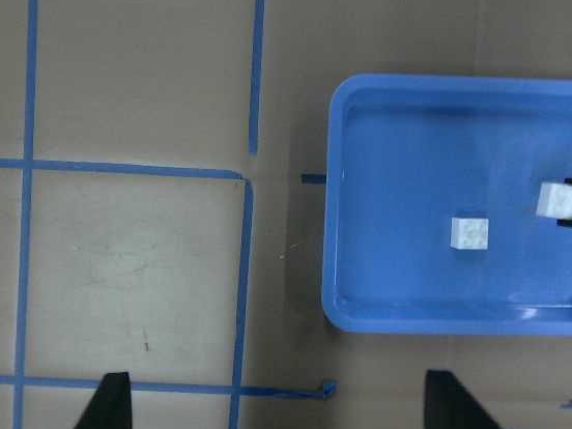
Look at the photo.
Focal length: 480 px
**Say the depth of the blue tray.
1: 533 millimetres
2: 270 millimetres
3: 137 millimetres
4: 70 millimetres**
1

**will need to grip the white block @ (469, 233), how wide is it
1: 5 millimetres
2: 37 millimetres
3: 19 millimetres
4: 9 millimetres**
2

